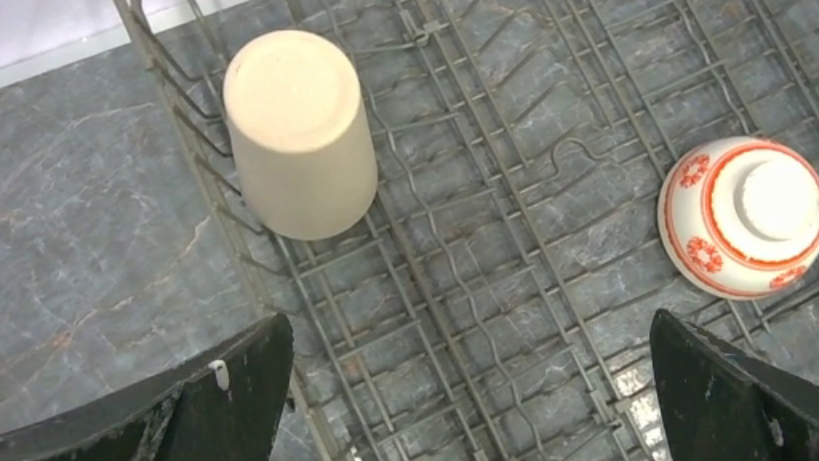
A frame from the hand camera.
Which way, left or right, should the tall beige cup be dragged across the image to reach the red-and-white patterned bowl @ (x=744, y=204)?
Right.

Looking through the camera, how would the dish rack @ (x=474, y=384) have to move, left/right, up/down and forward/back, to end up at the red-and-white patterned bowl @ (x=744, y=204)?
Right 16.3 centimetres / up 11.6 centimetres / back 3.3 centimetres.

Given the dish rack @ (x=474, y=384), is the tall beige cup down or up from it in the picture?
Up.

